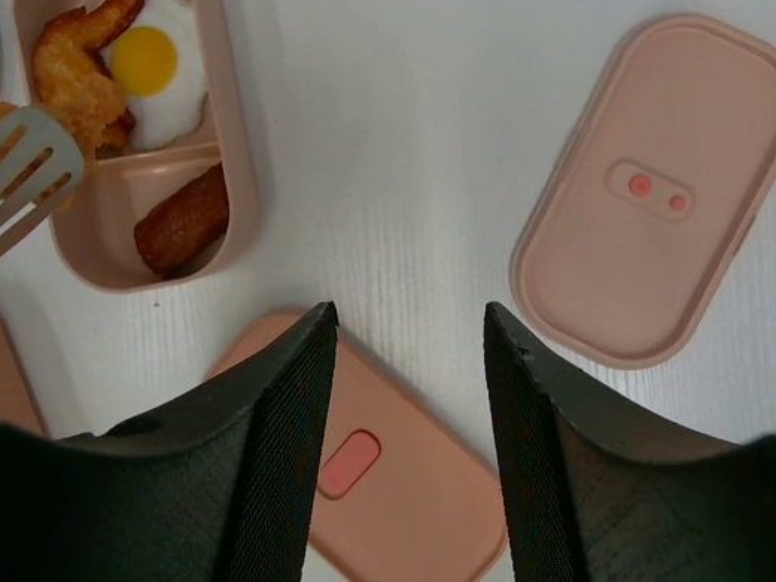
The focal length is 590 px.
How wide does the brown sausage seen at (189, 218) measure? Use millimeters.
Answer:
34 millimeters
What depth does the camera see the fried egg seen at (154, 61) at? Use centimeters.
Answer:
32.6 centimeters
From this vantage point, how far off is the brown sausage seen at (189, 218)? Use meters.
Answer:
0.315 meters
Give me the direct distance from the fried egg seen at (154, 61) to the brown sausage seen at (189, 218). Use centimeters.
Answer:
9.2 centimeters
